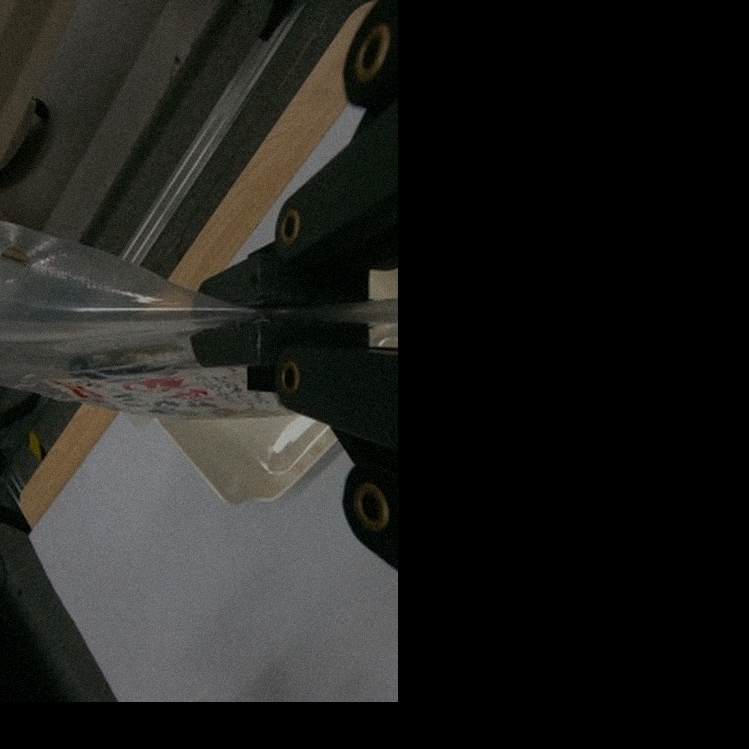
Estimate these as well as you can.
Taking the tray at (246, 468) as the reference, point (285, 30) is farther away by 28.8 inches.
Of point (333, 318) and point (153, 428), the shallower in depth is point (333, 318).
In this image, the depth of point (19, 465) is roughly 61.8 inches.
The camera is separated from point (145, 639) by 18.5 inches.
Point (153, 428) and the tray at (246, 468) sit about 5.5 inches from each other.
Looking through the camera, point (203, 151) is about 48.2 inches away.
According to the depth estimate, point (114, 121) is 55.8 inches from the camera.
